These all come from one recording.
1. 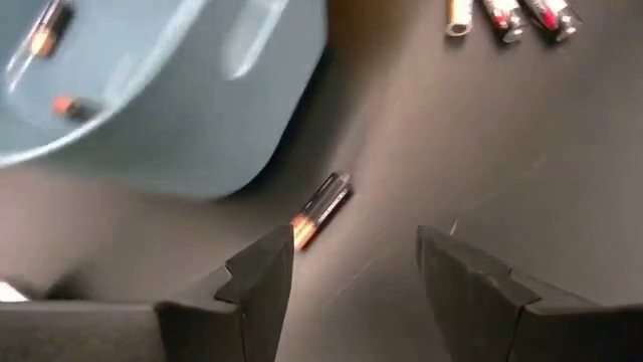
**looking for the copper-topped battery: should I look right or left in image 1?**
left

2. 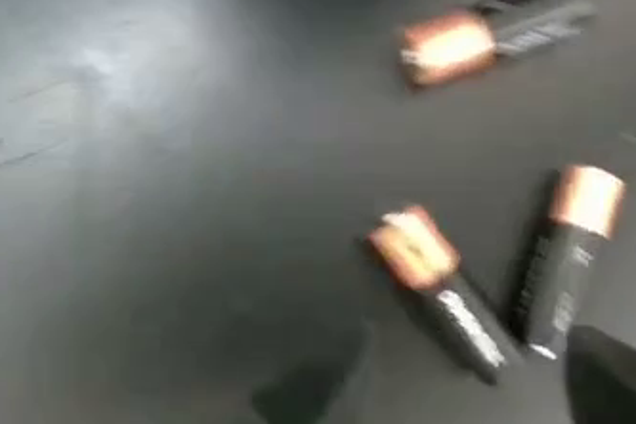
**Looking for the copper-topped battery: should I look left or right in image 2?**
right

